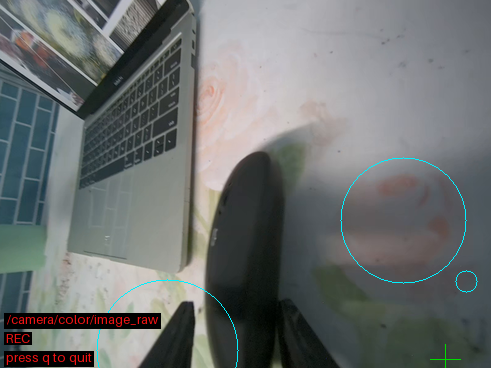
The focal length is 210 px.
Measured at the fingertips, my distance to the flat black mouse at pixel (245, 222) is 3.7 centimetres.
